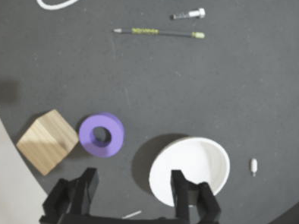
Need to know the nearer one: the bowl at (192, 163) or the pen at (159, 32).
Answer: the pen
Need to know the nearer one: the plug at (253, 166) or the bolt at (190, 14).
Answer: the bolt
Need to know the nearer one: the surface at (181, 167) or the block at (48, 141).
Answer: the block at (48, 141)
